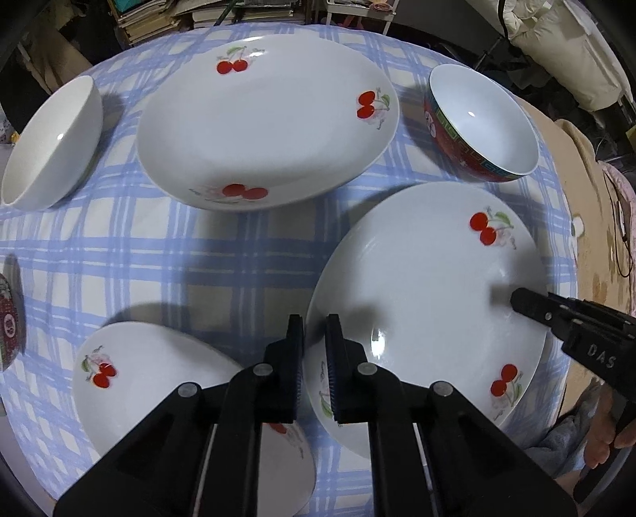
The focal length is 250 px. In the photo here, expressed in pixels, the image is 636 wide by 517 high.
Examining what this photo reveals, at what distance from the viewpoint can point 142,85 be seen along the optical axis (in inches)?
6.16

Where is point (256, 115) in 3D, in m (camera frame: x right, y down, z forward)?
(-0.045, -0.109, 0.161)

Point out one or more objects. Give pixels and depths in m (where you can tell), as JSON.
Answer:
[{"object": "red-patterned bowl", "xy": [483, 119], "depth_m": 0.163}, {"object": "plain white bowl", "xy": [47, 143]}]

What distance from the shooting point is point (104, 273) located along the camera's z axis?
0.128 meters

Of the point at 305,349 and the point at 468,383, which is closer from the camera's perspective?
the point at 305,349

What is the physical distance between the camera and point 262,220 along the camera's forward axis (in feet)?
0.485

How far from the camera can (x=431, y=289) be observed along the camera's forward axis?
0.148 metres

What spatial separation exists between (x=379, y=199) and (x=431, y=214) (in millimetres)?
37

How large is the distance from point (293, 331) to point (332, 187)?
7.2cm

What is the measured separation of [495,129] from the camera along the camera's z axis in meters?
0.161

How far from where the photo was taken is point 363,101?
6.17 inches

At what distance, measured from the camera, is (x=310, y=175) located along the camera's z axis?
0.151 metres

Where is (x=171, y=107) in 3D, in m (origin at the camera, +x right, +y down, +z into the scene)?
(-0.115, -0.121, 0.145)

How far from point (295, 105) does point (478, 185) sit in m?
0.167

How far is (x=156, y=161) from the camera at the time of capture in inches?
4.94

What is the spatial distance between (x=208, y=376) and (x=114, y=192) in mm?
148

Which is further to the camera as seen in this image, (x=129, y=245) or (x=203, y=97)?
(x=203, y=97)

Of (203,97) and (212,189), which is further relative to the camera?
(203,97)
